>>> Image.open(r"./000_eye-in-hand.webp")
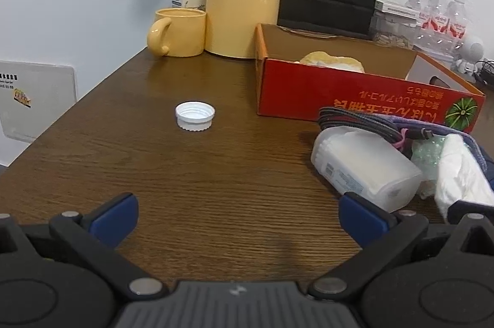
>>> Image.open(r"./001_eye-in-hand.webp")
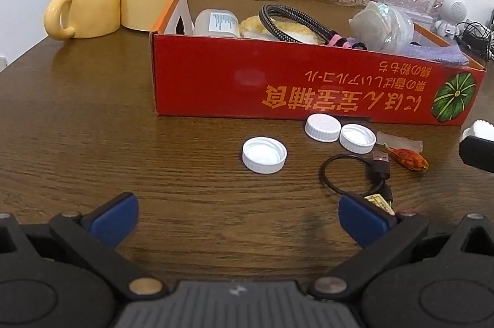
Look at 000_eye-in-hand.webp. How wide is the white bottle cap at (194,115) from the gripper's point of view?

41 millimeters

